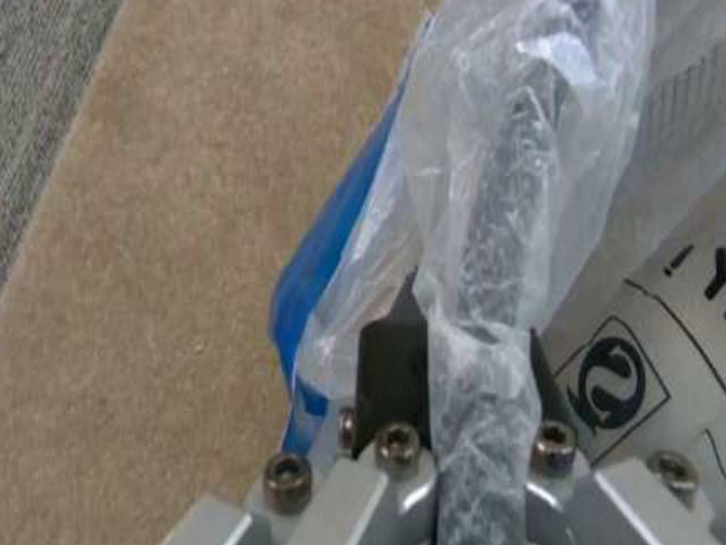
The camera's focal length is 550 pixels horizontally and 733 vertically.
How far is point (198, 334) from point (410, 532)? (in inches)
About 12.6 inches
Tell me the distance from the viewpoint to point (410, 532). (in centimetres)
About 9.4 centimetres
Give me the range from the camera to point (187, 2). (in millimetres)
About 494 millimetres
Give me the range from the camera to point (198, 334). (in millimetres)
About 391 millimetres
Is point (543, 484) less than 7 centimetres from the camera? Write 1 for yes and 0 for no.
0
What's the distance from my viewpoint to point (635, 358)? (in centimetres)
About 24.5 centimetres
